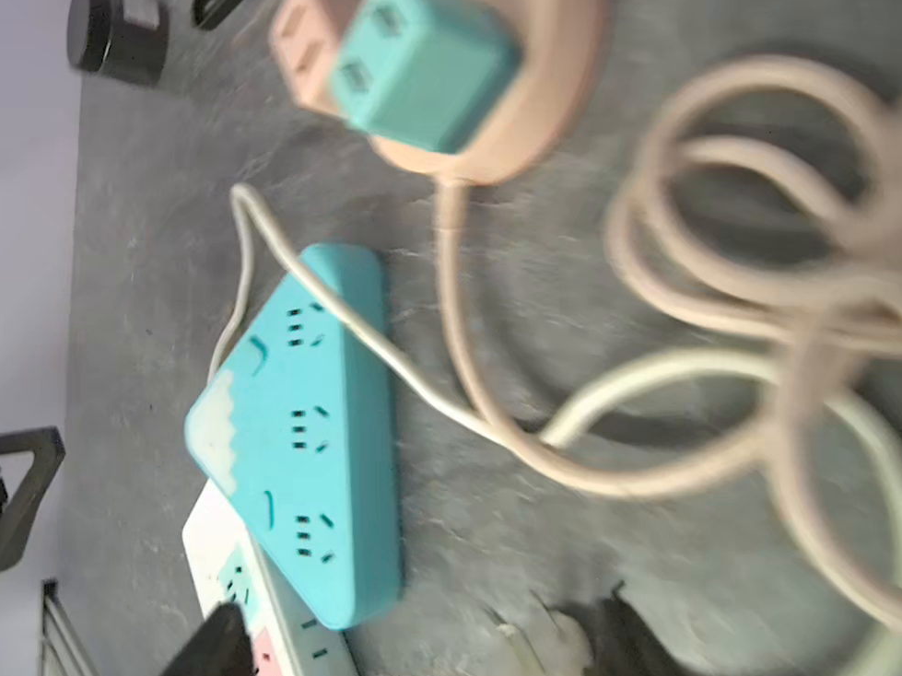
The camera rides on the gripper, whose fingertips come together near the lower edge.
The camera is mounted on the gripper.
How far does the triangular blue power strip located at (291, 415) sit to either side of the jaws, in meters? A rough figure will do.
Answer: Estimate: 0.05 meters left.
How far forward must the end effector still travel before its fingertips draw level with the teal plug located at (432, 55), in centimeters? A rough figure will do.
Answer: 12 centimeters ahead.
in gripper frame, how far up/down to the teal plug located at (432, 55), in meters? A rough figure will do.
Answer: You'd move 0.07 meters up.
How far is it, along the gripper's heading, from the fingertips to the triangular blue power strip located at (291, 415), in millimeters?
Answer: 160 millimeters or so.
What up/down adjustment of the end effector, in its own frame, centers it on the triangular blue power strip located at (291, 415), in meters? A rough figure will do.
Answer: Move the gripper 0.08 meters down.
